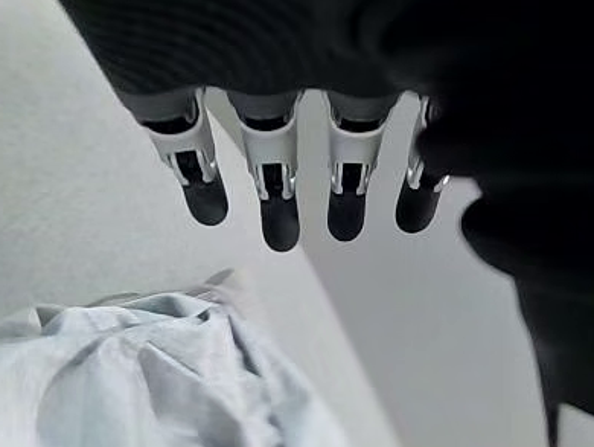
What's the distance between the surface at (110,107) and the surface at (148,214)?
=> 9.2 cm
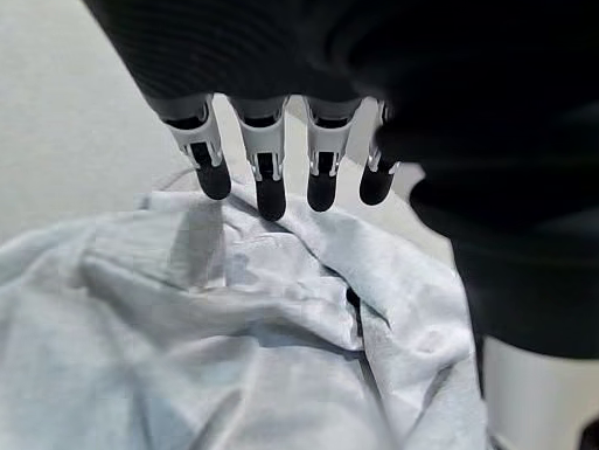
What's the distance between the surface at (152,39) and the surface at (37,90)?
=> 28.1 cm
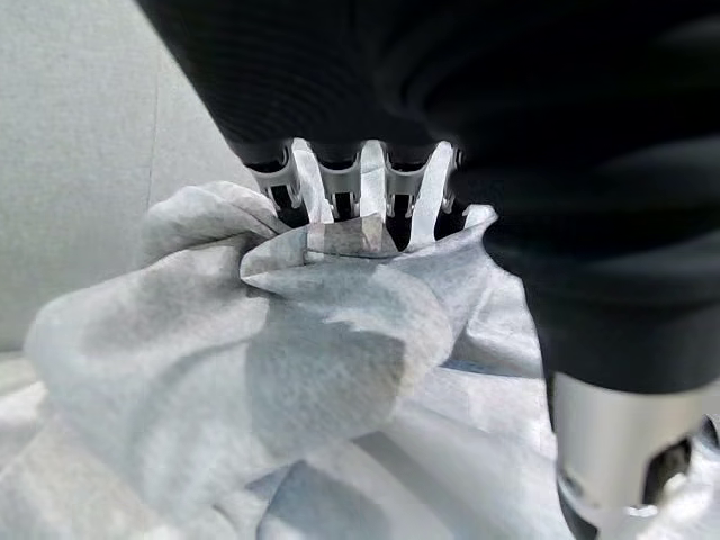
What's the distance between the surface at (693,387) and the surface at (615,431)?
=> 1.3 cm
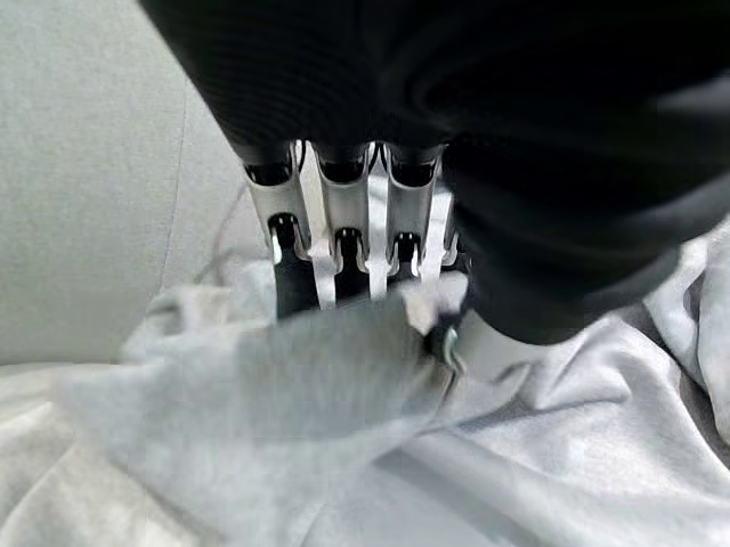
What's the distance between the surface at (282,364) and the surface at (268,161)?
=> 6.9 cm
